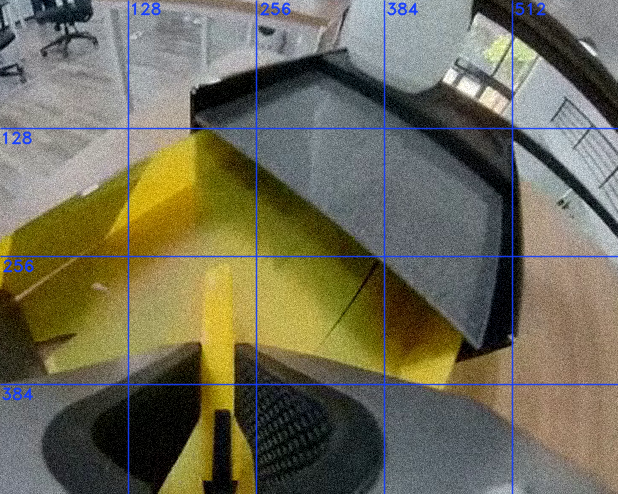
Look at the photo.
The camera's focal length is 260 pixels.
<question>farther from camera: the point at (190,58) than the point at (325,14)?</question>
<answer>yes</answer>
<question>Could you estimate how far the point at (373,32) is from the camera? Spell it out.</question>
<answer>one hundred seventy-six millimetres</answer>
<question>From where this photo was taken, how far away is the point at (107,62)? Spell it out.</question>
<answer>one thousand four hundred thirty-three millimetres</answer>
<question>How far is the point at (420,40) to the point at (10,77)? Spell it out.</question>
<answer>three thousand seventy-seven millimetres</answer>
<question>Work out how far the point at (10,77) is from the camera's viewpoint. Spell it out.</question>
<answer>nine hundred forty-seven millimetres</answer>
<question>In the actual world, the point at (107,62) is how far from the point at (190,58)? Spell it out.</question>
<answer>seven hundred ninety-six millimetres</answer>
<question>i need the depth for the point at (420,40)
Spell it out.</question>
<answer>one hundred sixty-six millimetres</answer>
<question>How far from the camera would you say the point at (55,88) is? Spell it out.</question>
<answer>one thousand eighty-three millimetres</answer>
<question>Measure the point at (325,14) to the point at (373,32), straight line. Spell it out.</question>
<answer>seven hundred seventy-two millimetres</answer>
